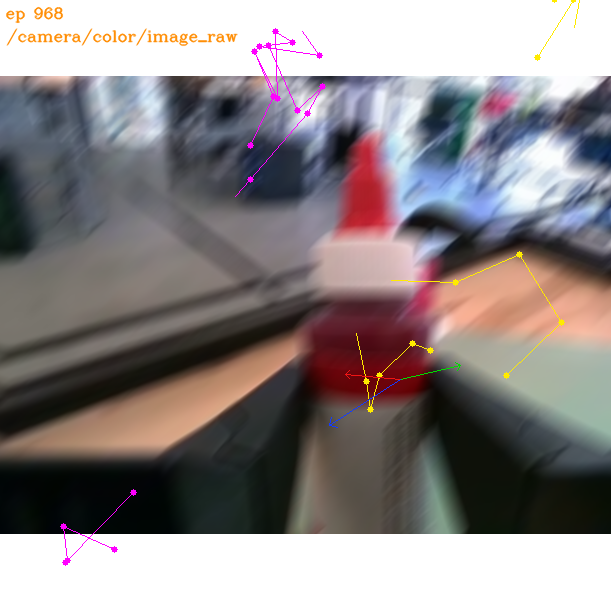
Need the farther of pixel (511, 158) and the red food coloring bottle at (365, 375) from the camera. My answer is pixel (511, 158).
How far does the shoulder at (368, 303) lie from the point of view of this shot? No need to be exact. Its depth is about 9 centimeters.
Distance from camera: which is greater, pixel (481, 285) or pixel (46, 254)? Pixel (46, 254) sits farther back.
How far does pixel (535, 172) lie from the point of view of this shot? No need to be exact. I'd estimate 395 centimeters.
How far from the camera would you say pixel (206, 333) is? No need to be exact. The depth is 28 centimeters.
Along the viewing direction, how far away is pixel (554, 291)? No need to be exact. I'd estimate 41 centimeters.
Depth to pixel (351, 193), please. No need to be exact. Roughly 10 centimeters from the viewpoint.
